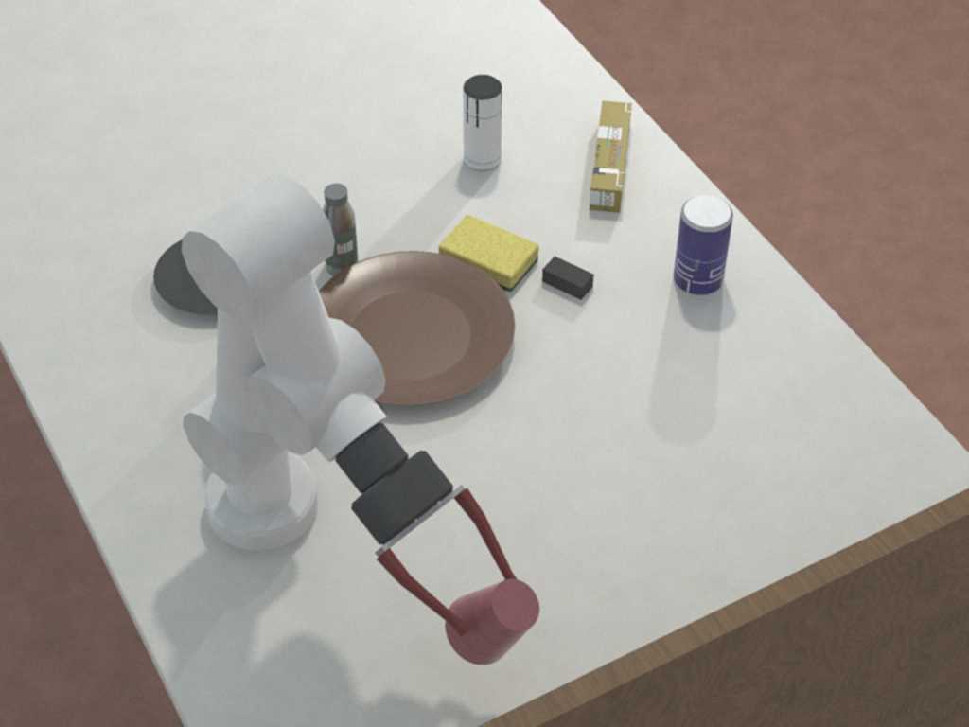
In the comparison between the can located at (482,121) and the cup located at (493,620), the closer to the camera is the cup.
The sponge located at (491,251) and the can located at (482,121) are 0.6 ft apart.
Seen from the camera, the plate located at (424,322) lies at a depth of 7.1 ft.
